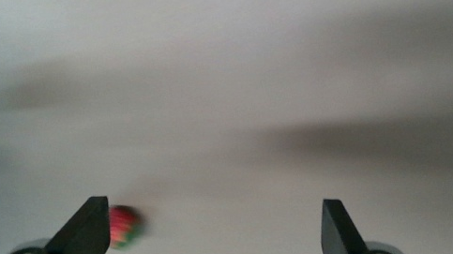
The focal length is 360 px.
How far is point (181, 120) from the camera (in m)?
0.288
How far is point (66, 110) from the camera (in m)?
0.322
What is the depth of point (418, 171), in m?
0.241
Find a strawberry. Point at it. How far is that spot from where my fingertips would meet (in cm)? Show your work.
Where the fingertips would meet: pixel (219, 206), depth ≈ 16.4 cm
Strawberry: pixel (124, 225), depth ≈ 32.3 cm
Ahead = object depth − fingertip depth = 32.3 − 16.4 = 15.9 cm
Right of the fingertips ≈ -9.6 cm
Down from the fingertips ≈ 7.5 cm
Straight-line distance = √(ahead² + right² + down²) = √(15.9² + (-9.6)² + 7.5²) = 20.0 cm
